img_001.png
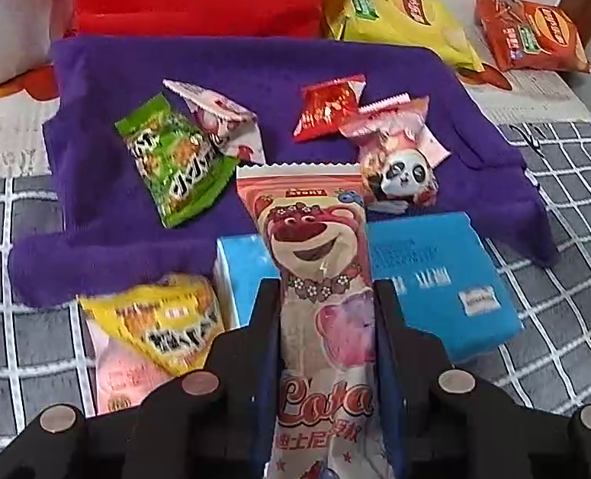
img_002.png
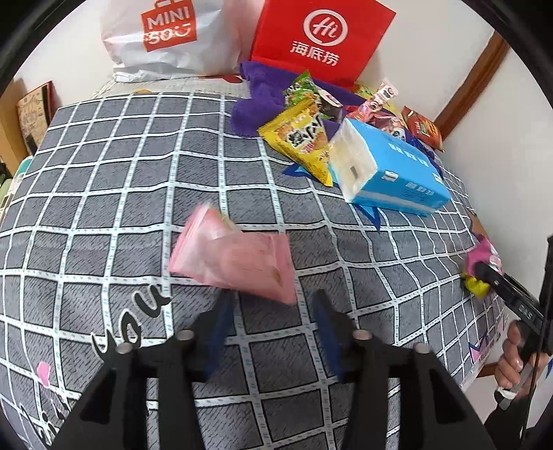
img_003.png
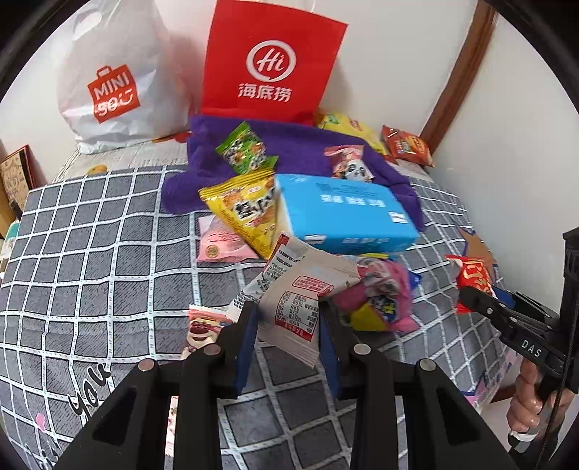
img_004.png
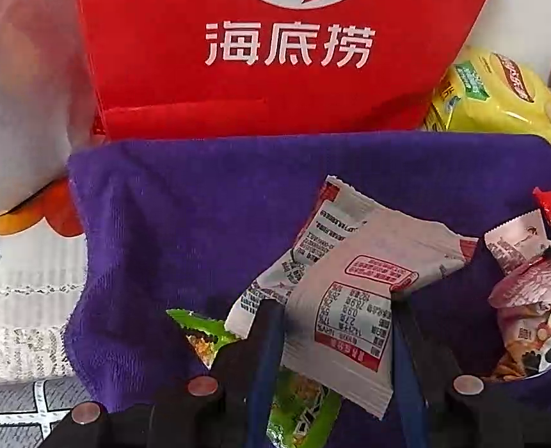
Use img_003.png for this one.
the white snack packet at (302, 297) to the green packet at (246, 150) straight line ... 22.1 centimeters
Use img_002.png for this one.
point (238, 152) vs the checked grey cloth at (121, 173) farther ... Point (238, 152)
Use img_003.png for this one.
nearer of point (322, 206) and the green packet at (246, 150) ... Point (322, 206)
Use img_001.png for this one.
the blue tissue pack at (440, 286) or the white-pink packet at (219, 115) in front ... The blue tissue pack
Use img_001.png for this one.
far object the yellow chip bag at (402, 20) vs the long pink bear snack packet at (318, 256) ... The yellow chip bag
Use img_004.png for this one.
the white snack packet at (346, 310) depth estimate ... 11.1 centimeters
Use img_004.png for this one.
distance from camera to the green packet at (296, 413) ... 15.0 centimeters
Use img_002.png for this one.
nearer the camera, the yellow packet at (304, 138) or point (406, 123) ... The yellow packet at (304, 138)
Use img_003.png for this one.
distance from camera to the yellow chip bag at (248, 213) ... 18.6 centimeters
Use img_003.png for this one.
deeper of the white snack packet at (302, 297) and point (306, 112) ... Point (306, 112)
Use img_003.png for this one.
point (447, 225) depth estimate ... 36.2 centimeters
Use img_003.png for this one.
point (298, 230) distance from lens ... 17.7 centimeters
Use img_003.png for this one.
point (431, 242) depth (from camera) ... 30.8 centimeters
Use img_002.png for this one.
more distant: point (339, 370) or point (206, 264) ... Point (206, 264)
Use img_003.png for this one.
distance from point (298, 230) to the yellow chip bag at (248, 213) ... 4.6 centimeters
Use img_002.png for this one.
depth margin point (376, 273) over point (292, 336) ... 4.4 centimeters
